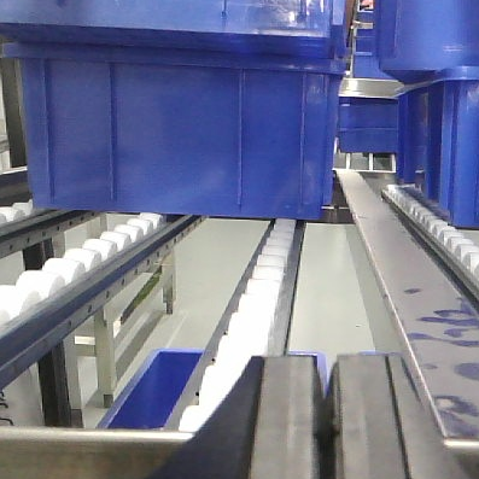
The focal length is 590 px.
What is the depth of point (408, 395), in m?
0.095
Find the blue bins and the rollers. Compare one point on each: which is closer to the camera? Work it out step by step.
Blue bins: pixel (183, 120), depth: about 61.4 cm
Rollers: pixel (472, 264), depth: about 45.3 cm
Compare the depths: 45.3 < 61.4
Closer: rollers
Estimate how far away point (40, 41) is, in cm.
57.0
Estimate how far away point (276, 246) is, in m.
0.571
